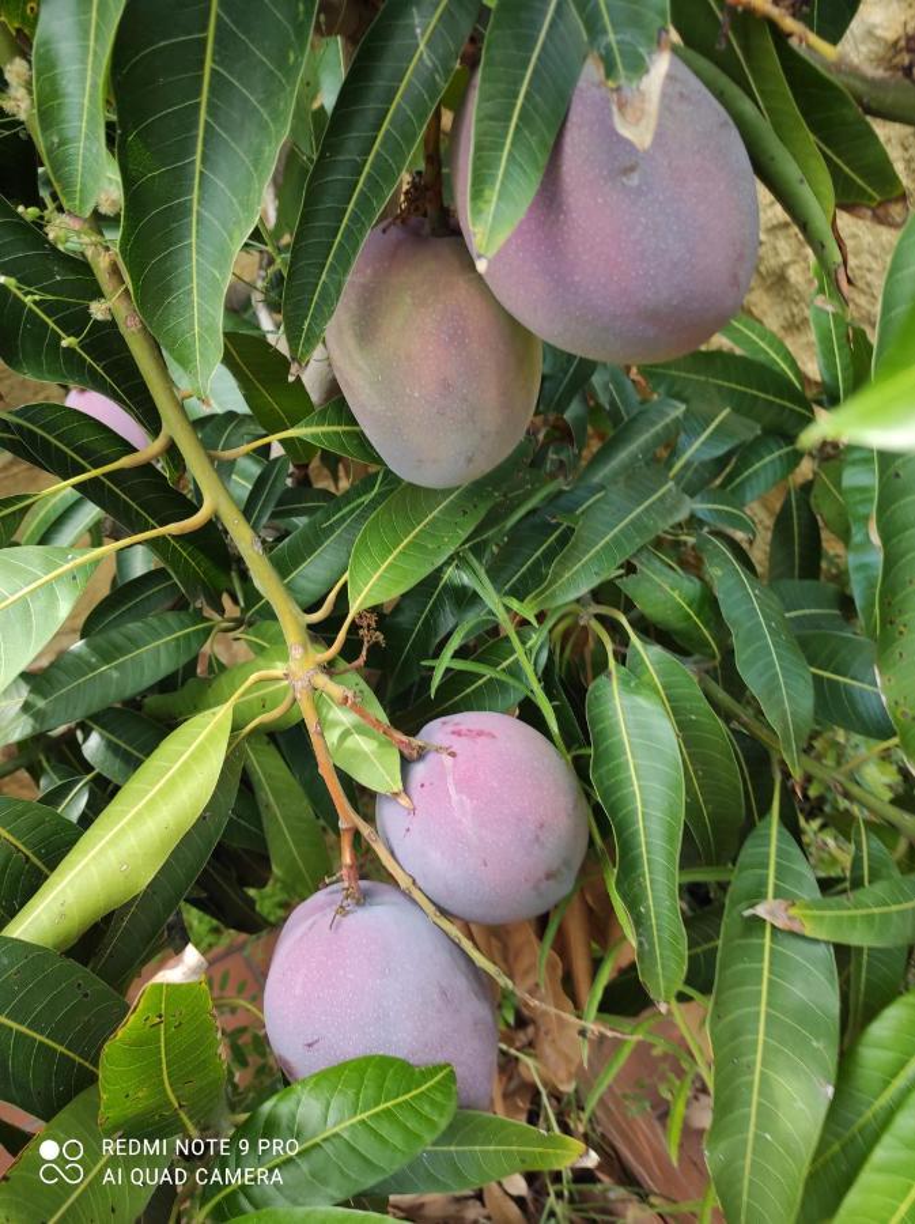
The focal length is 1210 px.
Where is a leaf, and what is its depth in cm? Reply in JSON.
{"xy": [642, 819], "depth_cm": 53.1}
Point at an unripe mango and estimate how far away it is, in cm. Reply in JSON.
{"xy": [628, 227], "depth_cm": 38.5}
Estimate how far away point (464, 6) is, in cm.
39.4
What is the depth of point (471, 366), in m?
0.47
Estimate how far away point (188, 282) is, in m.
0.40
